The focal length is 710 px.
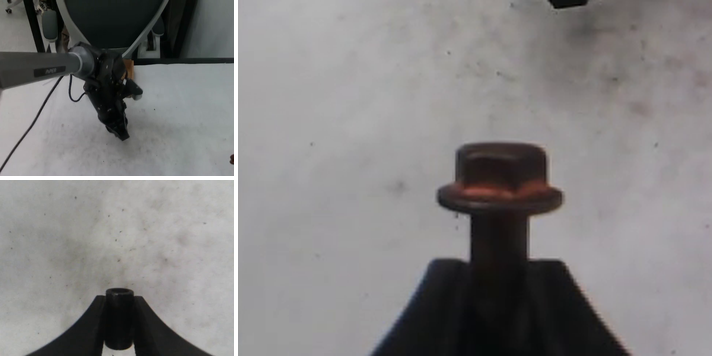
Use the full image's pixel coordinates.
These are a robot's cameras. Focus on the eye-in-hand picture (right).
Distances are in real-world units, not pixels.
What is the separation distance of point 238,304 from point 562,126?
19.1 centimetres

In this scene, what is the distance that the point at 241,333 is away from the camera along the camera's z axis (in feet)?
1.206

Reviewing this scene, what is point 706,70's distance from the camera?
15.10 inches

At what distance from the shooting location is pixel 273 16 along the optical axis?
47.8 cm

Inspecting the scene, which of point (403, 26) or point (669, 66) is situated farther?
point (403, 26)

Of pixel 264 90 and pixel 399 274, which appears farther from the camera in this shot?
pixel 264 90

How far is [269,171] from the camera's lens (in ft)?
1.360

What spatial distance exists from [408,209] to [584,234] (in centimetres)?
9.4

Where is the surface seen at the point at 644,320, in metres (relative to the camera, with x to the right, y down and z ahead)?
(0.076, 0.063, 0.326)

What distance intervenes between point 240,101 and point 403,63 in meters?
0.105

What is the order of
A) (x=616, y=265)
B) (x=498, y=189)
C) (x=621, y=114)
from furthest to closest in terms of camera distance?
(x=621, y=114) → (x=616, y=265) → (x=498, y=189)

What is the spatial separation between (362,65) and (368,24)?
3.4 cm

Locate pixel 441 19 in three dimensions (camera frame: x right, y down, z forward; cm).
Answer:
(-2.1, -10.0, 44.5)

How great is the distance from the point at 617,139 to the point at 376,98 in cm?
14.6

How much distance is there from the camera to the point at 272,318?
36.8cm

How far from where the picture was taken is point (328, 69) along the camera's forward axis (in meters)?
0.444

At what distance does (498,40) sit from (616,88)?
0.081m

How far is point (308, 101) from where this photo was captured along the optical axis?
0.435 meters

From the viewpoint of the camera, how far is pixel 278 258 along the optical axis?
38.4 cm

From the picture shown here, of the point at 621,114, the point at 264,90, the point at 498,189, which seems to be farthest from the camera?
the point at 264,90

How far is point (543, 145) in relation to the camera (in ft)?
1.256

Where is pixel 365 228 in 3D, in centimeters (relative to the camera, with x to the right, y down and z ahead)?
(-5.7, 2.6, 38.2)

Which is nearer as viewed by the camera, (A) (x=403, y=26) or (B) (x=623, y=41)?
(B) (x=623, y=41)
